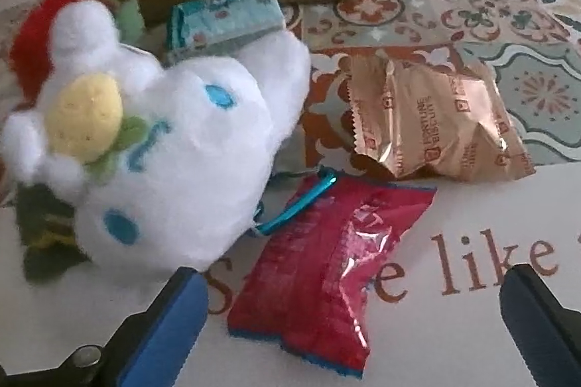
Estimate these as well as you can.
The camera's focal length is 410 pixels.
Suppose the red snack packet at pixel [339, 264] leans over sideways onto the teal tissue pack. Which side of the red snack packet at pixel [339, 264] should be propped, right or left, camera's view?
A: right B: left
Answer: B
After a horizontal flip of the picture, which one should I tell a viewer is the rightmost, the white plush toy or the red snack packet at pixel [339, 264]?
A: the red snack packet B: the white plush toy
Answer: B
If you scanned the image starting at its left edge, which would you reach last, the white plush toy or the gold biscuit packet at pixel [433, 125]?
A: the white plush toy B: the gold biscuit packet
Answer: B
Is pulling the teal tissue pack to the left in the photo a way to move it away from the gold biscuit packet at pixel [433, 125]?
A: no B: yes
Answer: B
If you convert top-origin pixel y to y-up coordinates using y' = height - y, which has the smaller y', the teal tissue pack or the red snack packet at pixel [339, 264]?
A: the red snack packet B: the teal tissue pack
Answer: A
